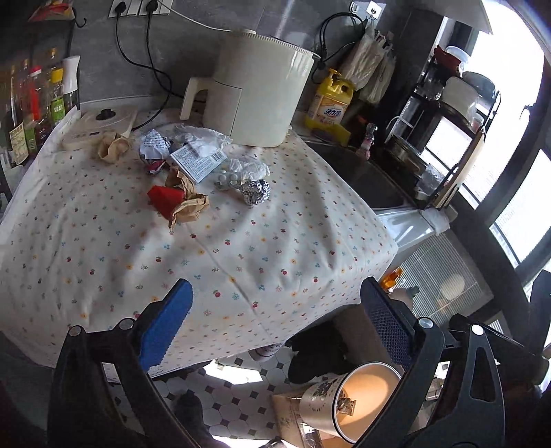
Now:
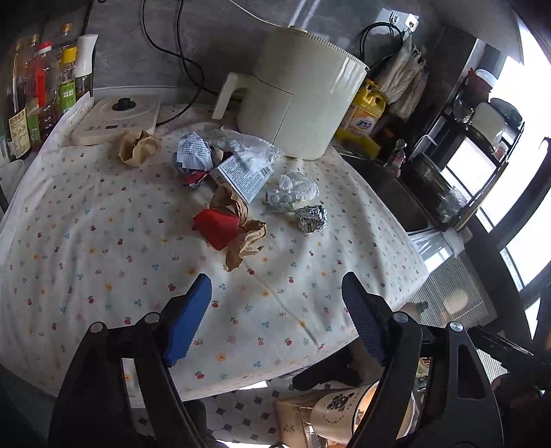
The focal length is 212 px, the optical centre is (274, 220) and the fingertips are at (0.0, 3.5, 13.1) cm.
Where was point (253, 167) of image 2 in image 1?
[203, 153]
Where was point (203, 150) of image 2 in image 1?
[160, 143]
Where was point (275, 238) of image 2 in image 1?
[220, 210]
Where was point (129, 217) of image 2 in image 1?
[103, 200]
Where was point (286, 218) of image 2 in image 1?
[233, 194]
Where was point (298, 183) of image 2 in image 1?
[247, 164]
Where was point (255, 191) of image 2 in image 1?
[205, 172]
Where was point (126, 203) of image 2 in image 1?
[102, 190]
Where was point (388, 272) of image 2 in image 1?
[340, 241]
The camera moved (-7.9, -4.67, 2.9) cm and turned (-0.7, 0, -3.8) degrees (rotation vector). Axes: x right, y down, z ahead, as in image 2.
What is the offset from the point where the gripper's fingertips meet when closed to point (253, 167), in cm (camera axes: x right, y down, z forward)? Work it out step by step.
Match in image 1: (203, 153)
Lens distortion: too large to triangulate
Depth by eye ~ 28.6 cm
Right of the camera ~ -3.0 cm
Down from the camera ~ -7.4 cm
Offset = (right, down, depth) - fingertips = (-3.0, -7.4, 28.6) - (0.0, 3.5, 13.1) = (-3.0, -10.9, 15.5) cm
Between the fingers? no
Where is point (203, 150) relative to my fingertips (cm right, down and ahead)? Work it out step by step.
Match in image 1: (160, 143)
Lens distortion: too large to triangulate
Depth by eye ~ 25.2 cm
Right of the camera ~ -9.3 cm
Down from the camera ~ -9.0 cm
Offset = (right, down, depth) - fingertips = (-9.3, -9.0, 25.2) - (0.0, 3.5, 13.1) = (-9.3, -12.5, 12.1) cm
Between the fingers? no
